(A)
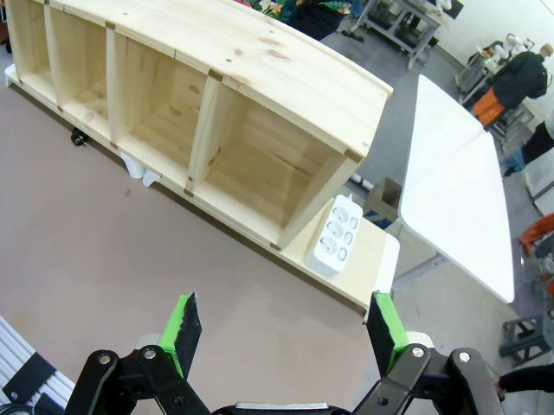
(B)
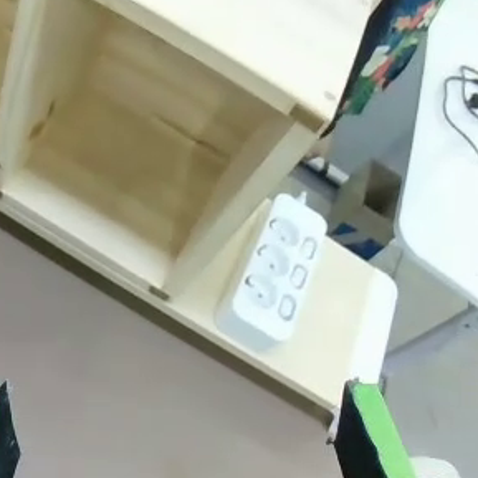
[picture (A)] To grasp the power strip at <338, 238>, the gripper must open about 7 centimetres.
